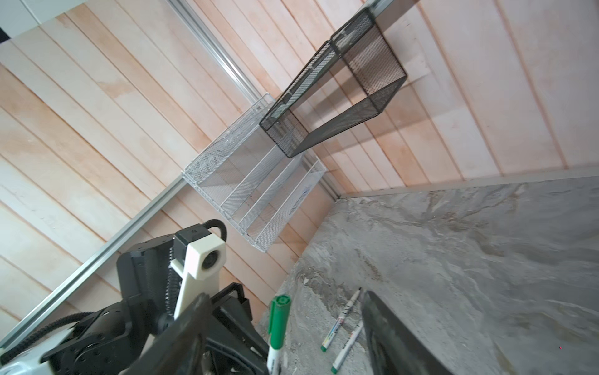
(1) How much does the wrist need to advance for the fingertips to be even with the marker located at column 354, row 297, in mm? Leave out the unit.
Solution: 234
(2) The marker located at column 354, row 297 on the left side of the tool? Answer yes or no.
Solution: No
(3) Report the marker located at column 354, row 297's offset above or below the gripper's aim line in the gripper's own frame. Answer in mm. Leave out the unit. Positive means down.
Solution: 307
